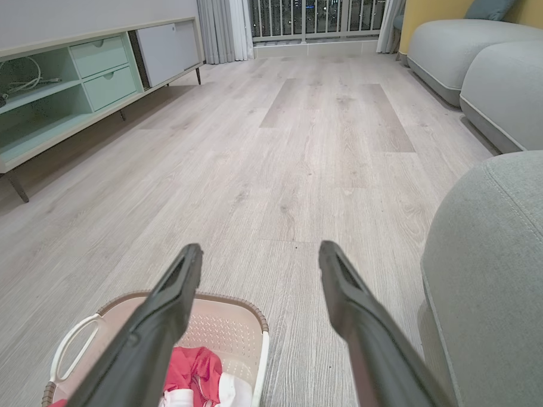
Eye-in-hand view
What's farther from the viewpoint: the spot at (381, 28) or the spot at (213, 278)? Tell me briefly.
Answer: The spot at (381, 28).
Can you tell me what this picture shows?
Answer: A gripper is held over a living room with a pale wood floor, a light basket of red and white cloth, a low cabinet on the left and grey sofa seating on the right.
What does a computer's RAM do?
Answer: Holds data temporarily while programs run
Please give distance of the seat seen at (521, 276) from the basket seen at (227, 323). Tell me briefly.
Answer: About 42.1 centimeters.
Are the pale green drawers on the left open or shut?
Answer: The pale green drawers are shut.
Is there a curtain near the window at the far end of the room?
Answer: Yes, there is.
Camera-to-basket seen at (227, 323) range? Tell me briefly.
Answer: About 52.5 centimeters from the camera.
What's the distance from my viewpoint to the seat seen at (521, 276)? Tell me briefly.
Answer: It's 31.9 centimeters away.
